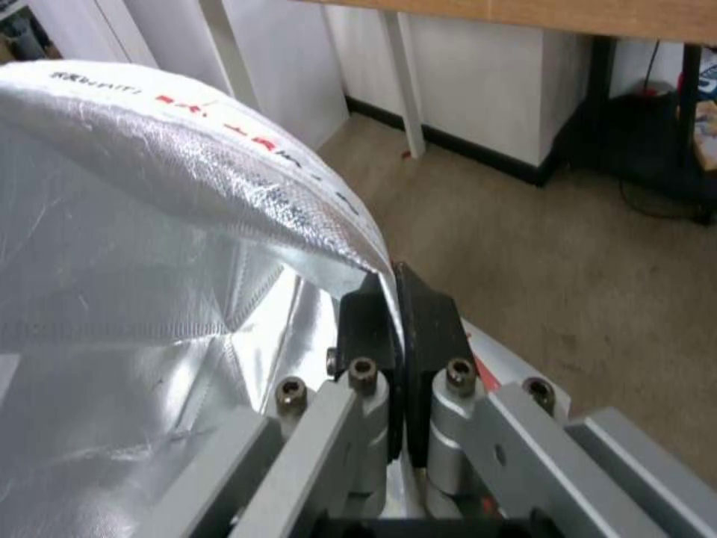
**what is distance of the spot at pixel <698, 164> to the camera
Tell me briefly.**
865 millimeters.

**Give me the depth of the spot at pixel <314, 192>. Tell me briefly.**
Depth: 126 millimeters.

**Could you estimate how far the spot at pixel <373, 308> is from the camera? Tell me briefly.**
It's 112 millimeters away.

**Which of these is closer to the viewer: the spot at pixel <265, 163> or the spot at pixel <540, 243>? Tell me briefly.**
the spot at pixel <265, 163>

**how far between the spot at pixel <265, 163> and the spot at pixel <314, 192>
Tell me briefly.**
My estimate is 19 millimeters.

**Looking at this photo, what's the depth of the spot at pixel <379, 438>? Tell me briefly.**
Maybe 94 millimeters.

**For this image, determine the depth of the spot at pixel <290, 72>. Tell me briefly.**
The camera is 1402 millimeters from the spot at pixel <290, 72>.

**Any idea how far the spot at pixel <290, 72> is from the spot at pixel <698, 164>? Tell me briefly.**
1272 millimeters or so.

